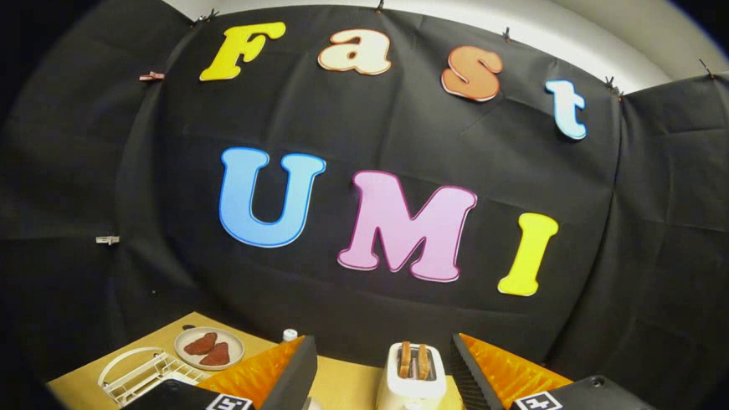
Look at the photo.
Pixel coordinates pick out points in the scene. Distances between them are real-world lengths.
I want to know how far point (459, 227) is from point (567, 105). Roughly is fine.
~0.65 m
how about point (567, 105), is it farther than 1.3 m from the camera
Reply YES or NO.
NO
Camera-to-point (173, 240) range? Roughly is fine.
~0.75 m
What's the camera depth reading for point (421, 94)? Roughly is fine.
~0.71 m
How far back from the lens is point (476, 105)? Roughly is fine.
~0.72 m
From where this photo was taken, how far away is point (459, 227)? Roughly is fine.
~0.71 m
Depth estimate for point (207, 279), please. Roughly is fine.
~0.74 m
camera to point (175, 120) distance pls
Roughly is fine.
~0.74 m
